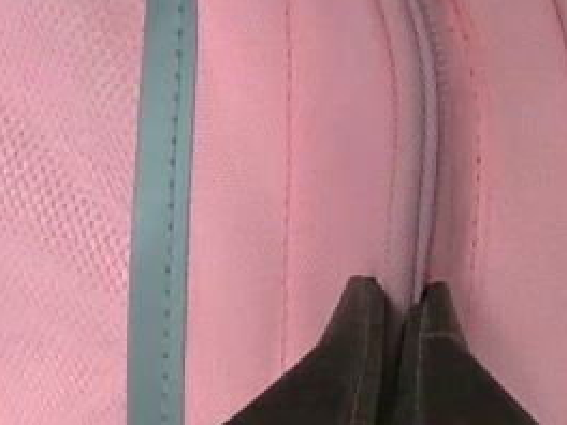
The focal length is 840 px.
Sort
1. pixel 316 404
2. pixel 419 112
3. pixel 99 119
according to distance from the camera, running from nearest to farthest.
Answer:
pixel 316 404, pixel 419 112, pixel 99 119

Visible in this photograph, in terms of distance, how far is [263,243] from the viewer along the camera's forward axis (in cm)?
15.4

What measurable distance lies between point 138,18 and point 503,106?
68 millimetres

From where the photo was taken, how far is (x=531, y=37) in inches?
5.91

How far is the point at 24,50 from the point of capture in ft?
0.541

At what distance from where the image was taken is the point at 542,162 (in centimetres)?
14.9

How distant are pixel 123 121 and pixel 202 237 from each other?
0.025 meters

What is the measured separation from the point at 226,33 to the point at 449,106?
0.042 m

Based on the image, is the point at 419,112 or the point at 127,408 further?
the point at 127,408

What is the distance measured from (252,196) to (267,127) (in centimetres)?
1.3

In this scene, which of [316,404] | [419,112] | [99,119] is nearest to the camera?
[316,404]

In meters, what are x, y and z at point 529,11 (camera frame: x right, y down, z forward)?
(0.045, -0.037, 0.151)

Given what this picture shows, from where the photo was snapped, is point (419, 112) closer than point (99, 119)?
Yes

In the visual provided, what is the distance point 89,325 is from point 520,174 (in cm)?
8.5

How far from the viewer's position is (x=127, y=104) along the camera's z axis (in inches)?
6.26

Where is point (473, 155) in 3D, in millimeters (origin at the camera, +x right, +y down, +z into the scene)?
(34, -10, 150)

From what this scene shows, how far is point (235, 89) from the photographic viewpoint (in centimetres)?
15.4

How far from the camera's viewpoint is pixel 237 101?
0.505ft

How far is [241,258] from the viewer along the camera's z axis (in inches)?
6.11

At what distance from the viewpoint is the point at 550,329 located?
0.149 metres

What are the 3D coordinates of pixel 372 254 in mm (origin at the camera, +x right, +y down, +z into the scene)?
(15, 7, 143)

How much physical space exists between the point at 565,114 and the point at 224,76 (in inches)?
2.46

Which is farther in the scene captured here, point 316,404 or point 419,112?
point 419,112
